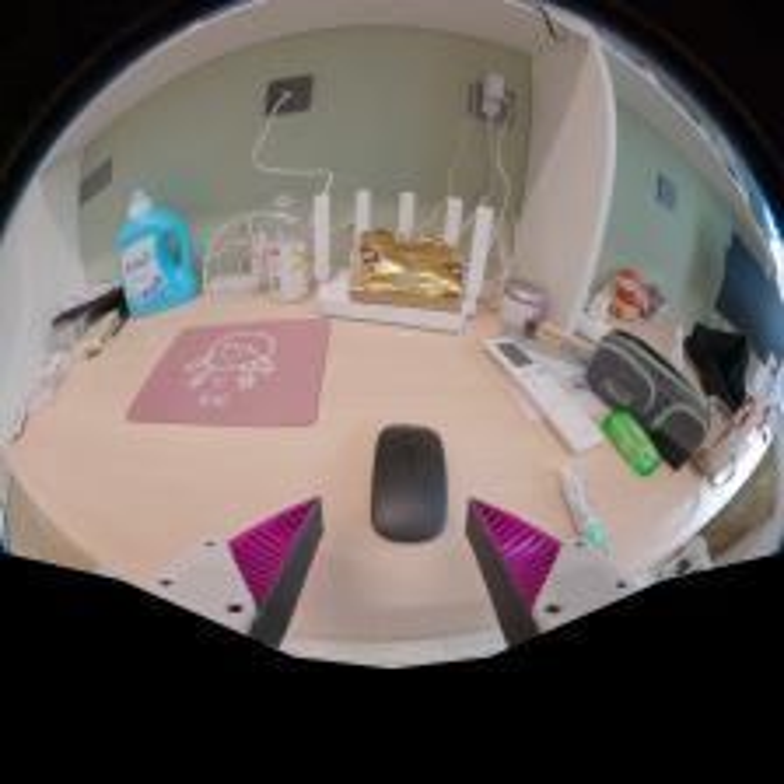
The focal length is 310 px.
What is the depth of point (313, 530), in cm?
13.1
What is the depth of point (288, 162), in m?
0.425
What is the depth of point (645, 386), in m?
0.264
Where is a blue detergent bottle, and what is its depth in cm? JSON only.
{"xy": [152, 281], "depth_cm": 43.0}
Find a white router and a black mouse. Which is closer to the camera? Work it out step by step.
White router: pixel (334, 292), depth ≈ 44.5 cm
Black mouse: pixel (411, 470), depth ≈ 23.2 cm
Compare the depths: 23.2 < 44.5
Closer: black mouse
